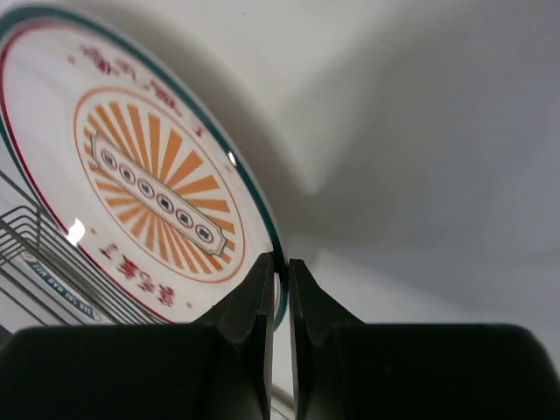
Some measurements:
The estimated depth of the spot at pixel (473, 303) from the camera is 14 centimeters.
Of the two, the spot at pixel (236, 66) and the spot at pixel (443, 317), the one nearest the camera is the spot at pixel (236, 66).
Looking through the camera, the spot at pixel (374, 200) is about 13 centimeters away.
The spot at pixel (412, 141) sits 10 centimeters from the camera.
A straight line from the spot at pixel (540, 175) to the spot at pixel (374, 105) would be 5 centimeters long.
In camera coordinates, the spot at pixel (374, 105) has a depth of 10 centimeters.
